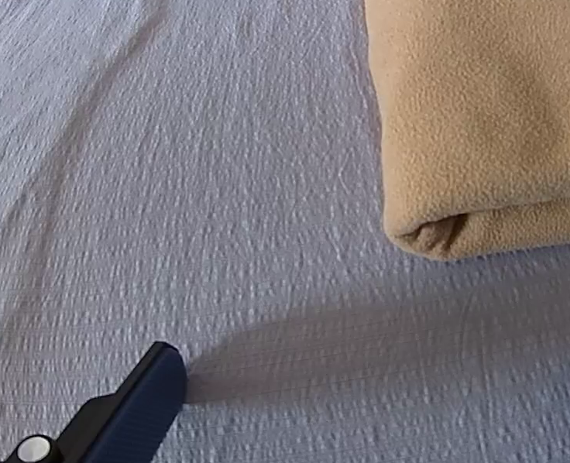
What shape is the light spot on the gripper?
The light spot on the gripper is round.
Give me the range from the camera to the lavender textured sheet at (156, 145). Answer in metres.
0.169
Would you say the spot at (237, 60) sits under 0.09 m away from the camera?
Nope
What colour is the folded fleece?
Tan
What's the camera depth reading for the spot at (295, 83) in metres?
0.173
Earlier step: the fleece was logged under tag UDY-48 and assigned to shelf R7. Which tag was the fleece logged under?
The fleece was logged under tag UDY-48.
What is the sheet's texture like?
Crinkled, with fine ridges
